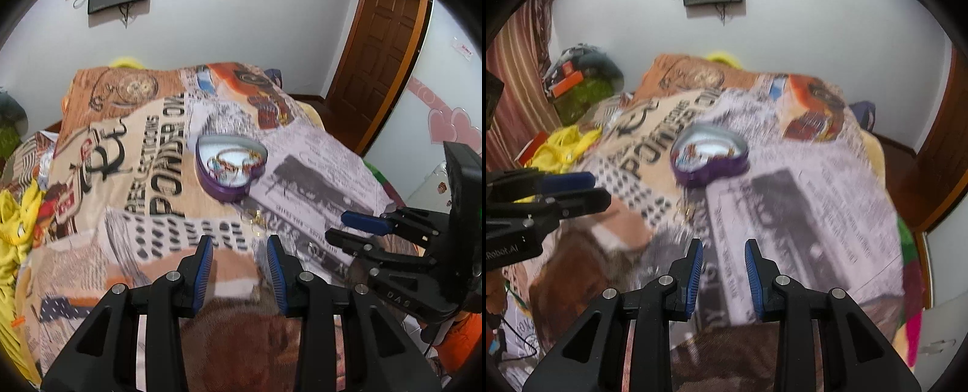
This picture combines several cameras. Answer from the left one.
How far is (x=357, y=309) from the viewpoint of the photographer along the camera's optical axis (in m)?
0.053

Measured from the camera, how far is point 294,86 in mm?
1707

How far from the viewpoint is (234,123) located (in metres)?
0.330

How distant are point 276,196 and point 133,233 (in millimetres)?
181

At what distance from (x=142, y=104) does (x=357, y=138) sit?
1977 mm

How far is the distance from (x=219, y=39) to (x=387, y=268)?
5.070 feet

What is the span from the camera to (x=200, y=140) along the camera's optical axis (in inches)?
10.14

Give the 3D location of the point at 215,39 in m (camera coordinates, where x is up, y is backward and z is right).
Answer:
(1.145, -1.011, -0.189)

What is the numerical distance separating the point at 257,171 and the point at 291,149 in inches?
3.88

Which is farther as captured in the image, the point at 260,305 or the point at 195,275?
the point at 260,305

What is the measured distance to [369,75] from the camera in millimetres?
1244

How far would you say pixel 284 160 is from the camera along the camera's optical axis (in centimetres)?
29.8

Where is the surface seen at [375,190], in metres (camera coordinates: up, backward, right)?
(0.008, -0.288, 0.253)

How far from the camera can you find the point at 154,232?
0.166 metres

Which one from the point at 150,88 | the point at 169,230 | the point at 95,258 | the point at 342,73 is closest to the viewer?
the point at 95,258

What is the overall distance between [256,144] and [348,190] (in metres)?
0.167

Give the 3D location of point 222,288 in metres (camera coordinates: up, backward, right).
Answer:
(-0.076, -0.142, -0.015)

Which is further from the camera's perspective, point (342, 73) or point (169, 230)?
point (342, 73)

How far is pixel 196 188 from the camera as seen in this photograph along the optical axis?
0.241 m

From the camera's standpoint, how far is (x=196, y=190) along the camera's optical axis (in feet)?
0.781

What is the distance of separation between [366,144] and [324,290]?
1358 mm

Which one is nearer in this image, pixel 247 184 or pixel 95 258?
pixel 95 258

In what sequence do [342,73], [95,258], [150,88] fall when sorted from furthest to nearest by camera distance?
[342,73] → [150,88] → [95,258]
